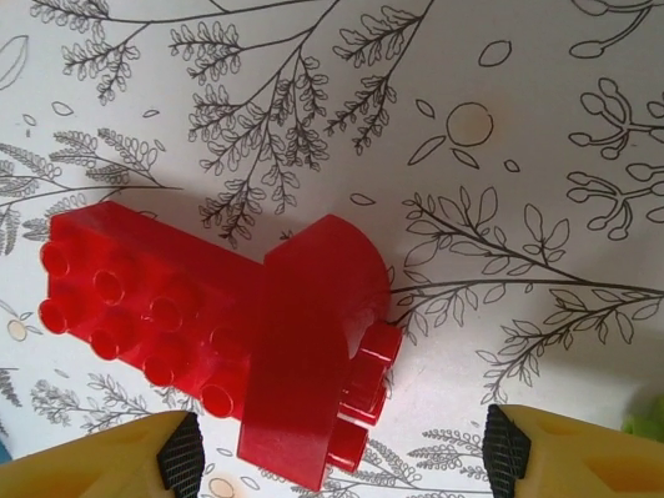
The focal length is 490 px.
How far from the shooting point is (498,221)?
10.0 centimetres

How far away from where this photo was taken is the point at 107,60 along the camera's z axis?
0.122 meters

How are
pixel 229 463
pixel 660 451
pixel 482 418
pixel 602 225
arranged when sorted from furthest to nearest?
pixel 229 463, pixel 482 418, pixel 602 225, pixel 660 451

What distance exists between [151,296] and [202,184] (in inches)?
1.19

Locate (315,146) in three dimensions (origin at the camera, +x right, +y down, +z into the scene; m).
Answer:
(-0.004, -0.023, 0.109)

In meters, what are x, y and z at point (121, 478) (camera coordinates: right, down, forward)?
(-0.028, 0.031, 0.066)

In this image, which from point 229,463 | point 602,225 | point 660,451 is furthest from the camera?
point 229,463

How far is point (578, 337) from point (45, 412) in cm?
17.5

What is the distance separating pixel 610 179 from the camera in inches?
3.57

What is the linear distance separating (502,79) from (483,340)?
55 millimetres

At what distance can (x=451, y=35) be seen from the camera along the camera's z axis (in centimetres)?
9.3

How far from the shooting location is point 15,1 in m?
0.127

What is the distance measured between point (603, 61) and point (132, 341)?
4.66 inches

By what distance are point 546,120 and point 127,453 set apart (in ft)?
0.302

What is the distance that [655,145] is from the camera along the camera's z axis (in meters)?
0.087

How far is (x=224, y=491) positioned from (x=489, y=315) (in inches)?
4.06

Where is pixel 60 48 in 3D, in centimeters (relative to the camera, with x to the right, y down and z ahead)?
(-7.1, -5.2, 12.6)

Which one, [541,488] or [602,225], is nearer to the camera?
[541,488]

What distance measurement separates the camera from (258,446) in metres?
0.103

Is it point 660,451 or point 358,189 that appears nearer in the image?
point 660,451

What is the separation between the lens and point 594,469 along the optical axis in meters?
0.070

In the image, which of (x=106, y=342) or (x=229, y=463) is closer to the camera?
(x=106, y=342)

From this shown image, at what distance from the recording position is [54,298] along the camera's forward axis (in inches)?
4.83
